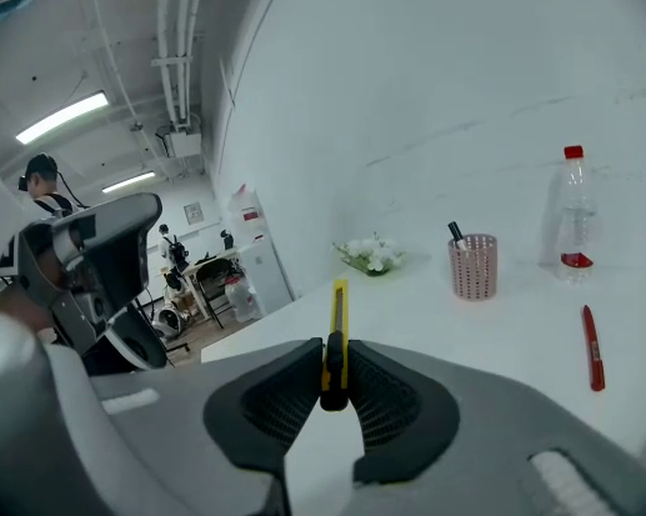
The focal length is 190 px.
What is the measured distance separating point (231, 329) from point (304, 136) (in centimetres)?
205.0

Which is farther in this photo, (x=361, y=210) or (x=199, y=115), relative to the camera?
(x=199, y=115)

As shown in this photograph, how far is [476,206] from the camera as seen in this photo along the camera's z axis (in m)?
0.324

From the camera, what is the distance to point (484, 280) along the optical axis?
0.242m

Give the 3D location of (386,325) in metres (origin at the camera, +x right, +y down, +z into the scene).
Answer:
(0.107, 0.115, 0.300)

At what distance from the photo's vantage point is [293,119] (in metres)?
0.730

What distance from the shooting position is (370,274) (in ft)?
1.694

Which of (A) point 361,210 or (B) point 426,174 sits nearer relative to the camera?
(B) point 426,174

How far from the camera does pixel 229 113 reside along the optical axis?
142.8cm

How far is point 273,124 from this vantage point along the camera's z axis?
2.904 feet

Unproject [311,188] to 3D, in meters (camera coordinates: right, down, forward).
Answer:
(-0.053, -0.317, 0.822)

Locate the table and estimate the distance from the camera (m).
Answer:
(497, 322), 0.199 m

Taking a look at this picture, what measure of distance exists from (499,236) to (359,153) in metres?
0.449

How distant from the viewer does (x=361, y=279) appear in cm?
50.9

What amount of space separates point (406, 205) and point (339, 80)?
459 millimetres

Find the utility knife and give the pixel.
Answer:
(337,310)

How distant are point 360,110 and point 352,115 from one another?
0.111 feet

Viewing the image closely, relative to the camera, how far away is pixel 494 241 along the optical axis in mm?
238

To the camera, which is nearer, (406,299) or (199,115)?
(406,299)
